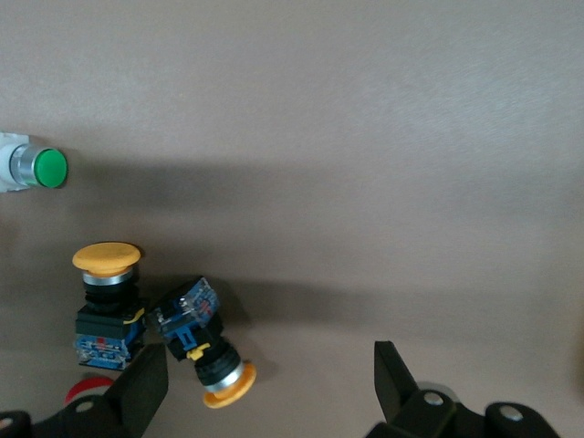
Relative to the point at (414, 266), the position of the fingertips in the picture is lower.
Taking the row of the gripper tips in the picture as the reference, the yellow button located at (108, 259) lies above it.
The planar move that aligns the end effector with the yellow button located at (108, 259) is 0.10 metres left and 0.03 metres up.
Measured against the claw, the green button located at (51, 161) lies left.
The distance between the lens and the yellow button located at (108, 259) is 0.21 metres.
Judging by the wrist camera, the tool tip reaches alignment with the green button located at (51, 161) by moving up.
